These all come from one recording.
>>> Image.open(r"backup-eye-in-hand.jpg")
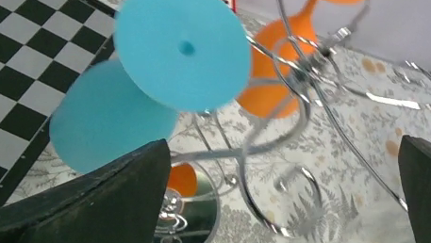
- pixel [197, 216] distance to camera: 52 cm
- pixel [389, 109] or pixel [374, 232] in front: Pixel [374, 232]
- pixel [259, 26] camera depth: 76 cm
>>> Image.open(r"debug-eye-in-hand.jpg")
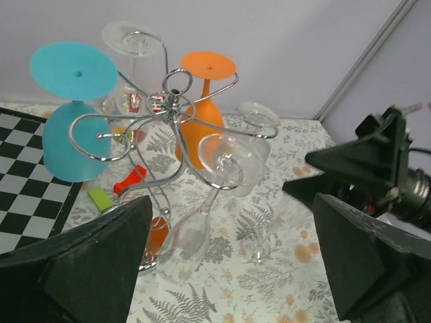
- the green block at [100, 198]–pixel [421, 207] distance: 52 cm
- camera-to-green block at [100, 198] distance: 57 cm
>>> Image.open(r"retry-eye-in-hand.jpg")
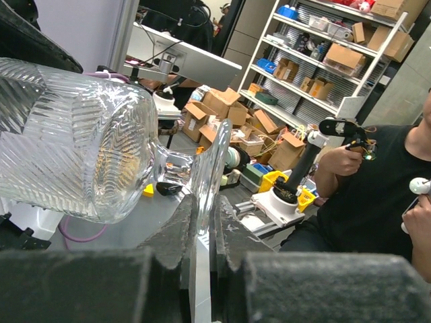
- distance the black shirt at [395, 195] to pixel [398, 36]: 295 cm
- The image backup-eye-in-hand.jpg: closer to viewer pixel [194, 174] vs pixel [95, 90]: Pixel [95, 90]
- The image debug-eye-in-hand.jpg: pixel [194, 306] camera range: 51 cm
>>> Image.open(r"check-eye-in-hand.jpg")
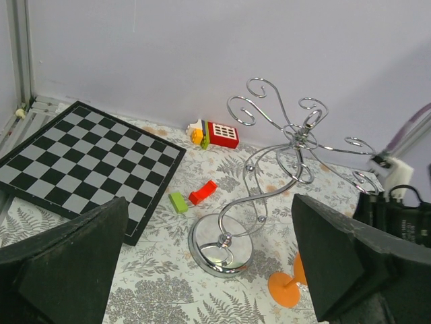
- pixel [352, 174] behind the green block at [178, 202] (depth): 38 cm
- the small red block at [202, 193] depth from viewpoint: 70 cm
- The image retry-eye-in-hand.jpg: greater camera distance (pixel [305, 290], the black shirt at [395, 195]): The black shirt at [395, 195]
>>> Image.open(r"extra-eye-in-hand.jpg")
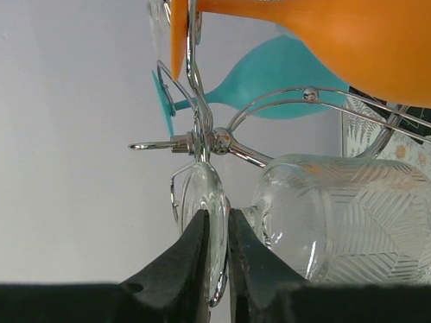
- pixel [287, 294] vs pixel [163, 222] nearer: Pixel [287, 294]
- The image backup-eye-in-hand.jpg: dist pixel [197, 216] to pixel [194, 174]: 5 cm
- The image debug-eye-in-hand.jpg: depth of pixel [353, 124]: 97 cm
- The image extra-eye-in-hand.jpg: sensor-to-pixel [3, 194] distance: 69 cm
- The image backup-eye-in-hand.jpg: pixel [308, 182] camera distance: 64 cm
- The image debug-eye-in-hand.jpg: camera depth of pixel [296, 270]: 62 cm
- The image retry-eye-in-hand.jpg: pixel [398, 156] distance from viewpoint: 84 cm
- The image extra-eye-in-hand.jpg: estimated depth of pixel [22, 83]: 67 cm
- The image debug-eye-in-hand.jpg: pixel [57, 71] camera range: 28 cm
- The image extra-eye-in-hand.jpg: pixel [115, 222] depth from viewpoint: 74 cm
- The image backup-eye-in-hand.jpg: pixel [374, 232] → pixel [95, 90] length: 54 cm
